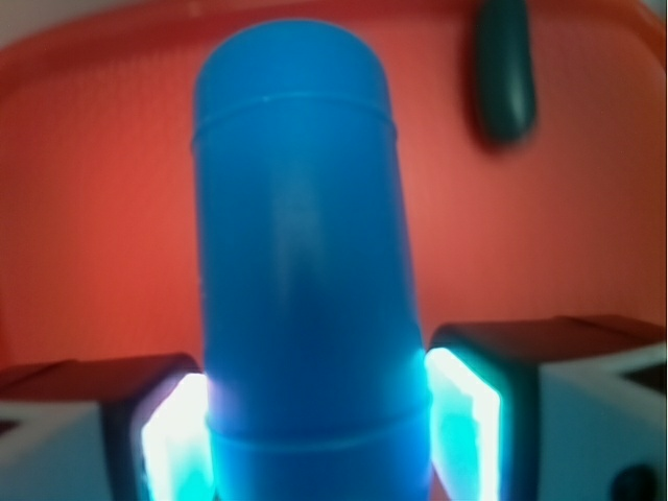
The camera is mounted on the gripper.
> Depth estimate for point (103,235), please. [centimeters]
16.4
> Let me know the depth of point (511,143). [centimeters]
13.6
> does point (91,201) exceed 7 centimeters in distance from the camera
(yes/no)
Yes.
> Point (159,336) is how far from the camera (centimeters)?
16.6
